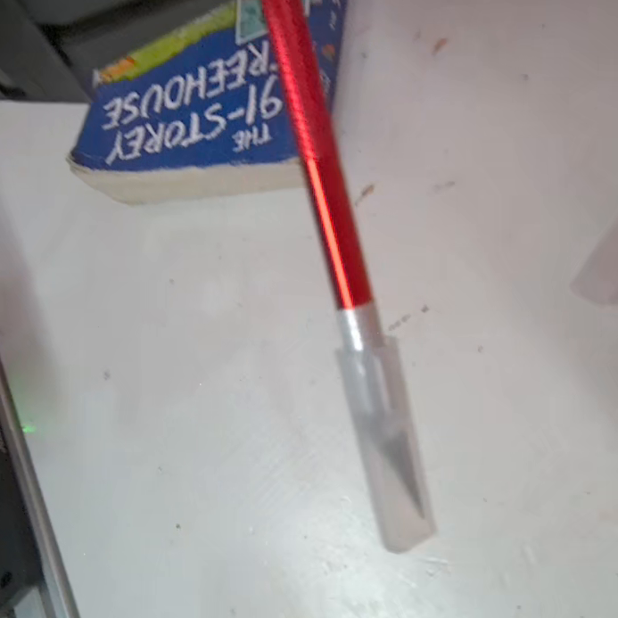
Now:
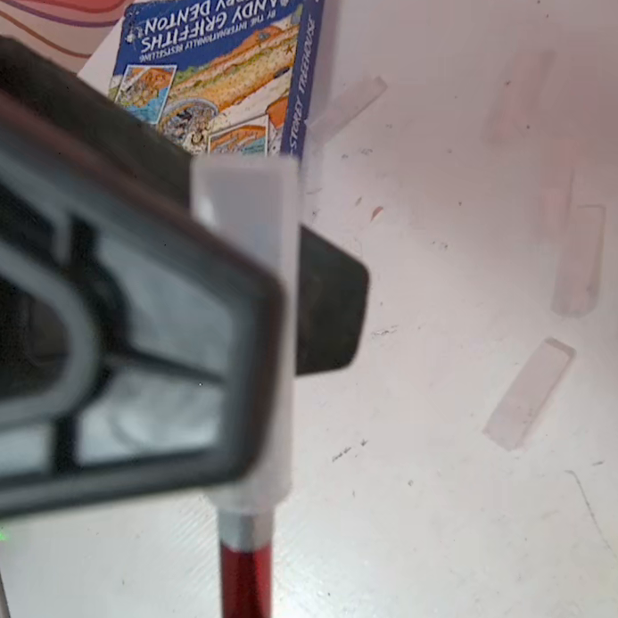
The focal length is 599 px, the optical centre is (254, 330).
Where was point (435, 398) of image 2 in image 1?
[511, 253]
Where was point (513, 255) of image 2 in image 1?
[611, 79]
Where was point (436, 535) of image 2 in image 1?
[511, 404]
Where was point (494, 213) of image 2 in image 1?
[587, 31]
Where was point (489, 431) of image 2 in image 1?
[578, 285]
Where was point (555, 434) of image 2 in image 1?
out of view
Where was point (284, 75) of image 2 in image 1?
out of view
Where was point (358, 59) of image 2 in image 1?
out of view
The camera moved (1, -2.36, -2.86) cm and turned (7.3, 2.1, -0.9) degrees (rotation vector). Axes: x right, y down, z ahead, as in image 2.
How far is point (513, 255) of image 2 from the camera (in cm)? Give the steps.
Same point in image 1: (611, 79)
Lens distortion: small, but non-square pixels can throw off triangulation
Depth ≈ 25.5 cm
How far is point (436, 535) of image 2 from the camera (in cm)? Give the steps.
Same point in image 1: (511, 404)
Lens distortion: small, but non-square pixels can throw off triangulation
Depth ≈ 23.7 cm
